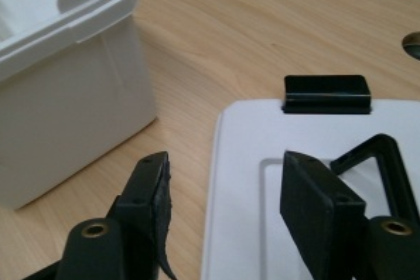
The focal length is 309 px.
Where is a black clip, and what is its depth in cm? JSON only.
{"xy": [326, 93], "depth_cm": 24.2}
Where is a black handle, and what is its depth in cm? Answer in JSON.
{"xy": [389, 160], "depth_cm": 17.6}
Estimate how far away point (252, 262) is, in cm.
19.2
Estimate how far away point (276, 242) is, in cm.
20.2
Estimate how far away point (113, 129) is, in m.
0.26
